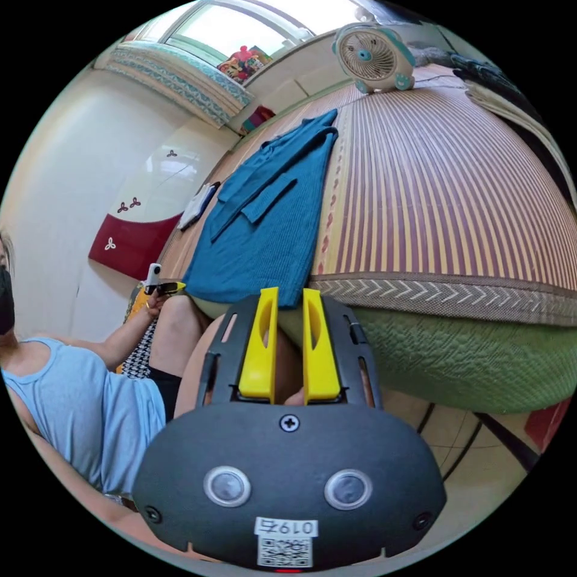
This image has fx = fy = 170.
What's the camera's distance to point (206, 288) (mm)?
~702 mm
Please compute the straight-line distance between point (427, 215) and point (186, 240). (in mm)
~1796 mm
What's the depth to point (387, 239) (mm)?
~242 mm
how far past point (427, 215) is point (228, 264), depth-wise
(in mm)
~413 mm
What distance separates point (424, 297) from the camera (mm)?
~180 mm
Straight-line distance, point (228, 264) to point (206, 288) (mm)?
~183 mm
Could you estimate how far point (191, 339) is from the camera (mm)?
~840 mm
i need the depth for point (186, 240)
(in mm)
~1463 mm
